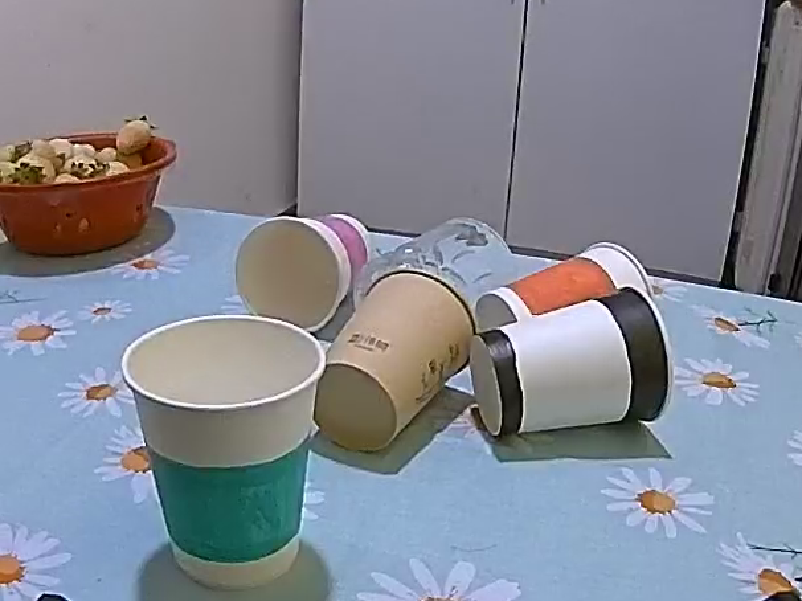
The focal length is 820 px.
Does the brown cup seen at (409,335) measure less than 13 centimetres from side to side? (yes/no)
yes
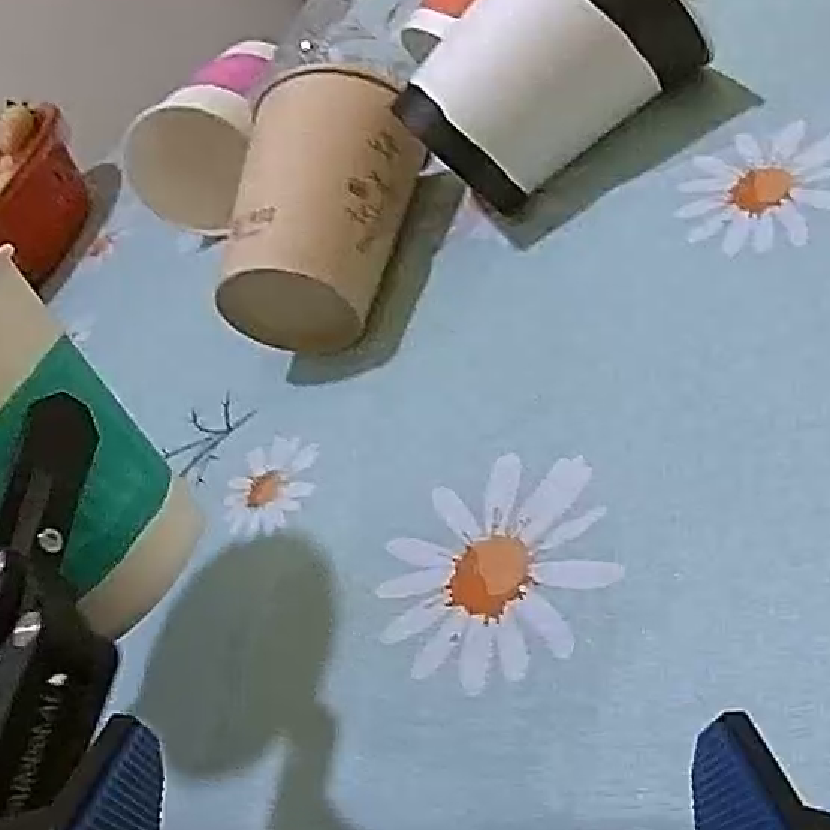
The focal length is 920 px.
Does the brown paper cup seen at (326,180) measure less than 2 centimetres from side to side? (yes/no)
no
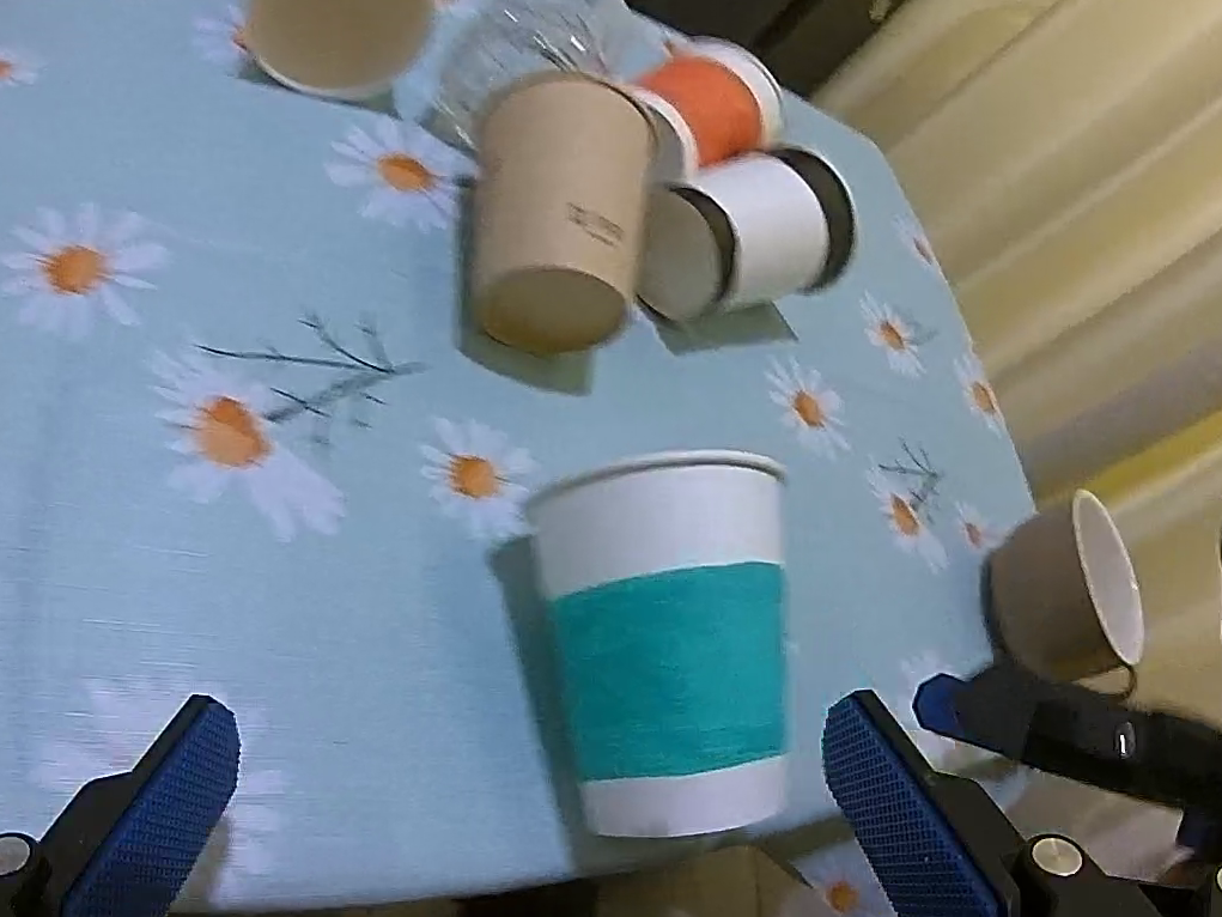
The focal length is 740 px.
Does the tan cup seen at (564,141) measure less than 2 centimetres from side to side? (yes/no)
no
